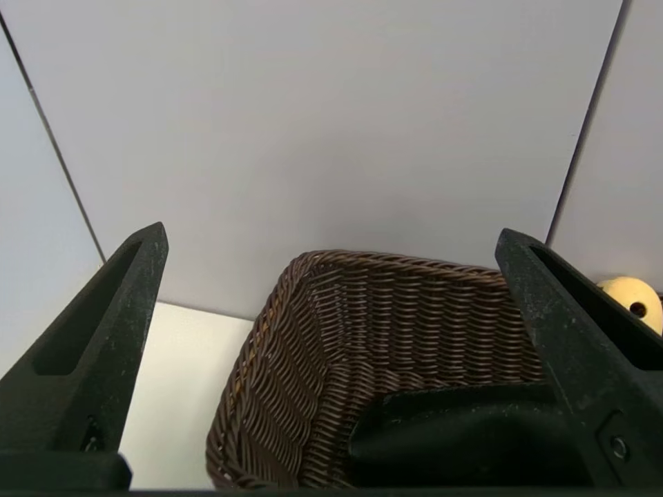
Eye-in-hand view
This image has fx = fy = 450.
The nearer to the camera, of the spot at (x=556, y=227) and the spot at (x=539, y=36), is the spot at (x=539, y=36).
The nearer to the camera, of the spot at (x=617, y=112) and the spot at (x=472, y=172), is the spot at (x=617, y=112).
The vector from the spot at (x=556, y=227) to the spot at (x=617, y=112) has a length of 78 millimeters.
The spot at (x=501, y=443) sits 270 millimeters from the camera.
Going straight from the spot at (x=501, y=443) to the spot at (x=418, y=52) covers 234 millimeters.
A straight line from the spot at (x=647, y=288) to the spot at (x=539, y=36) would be 167 millimeters long.
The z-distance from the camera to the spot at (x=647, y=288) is 286 millimeters.
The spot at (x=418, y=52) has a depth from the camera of 259 millimeters.
